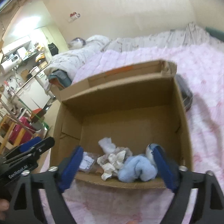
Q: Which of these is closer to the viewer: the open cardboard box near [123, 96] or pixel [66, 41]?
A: The open cardboard box near [123, 96].
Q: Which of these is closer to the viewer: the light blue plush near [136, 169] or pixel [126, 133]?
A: The light blue plush near [136, 169].
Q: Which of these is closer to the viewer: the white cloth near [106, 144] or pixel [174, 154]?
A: Pixel [174, 154].
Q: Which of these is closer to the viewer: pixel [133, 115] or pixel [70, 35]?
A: Pixel [133, 115].
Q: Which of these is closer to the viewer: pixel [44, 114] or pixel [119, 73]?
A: Pixel [119, 73].
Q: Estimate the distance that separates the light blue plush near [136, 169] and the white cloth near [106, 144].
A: 114 mm.
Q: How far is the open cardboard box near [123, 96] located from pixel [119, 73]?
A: 167 mm.
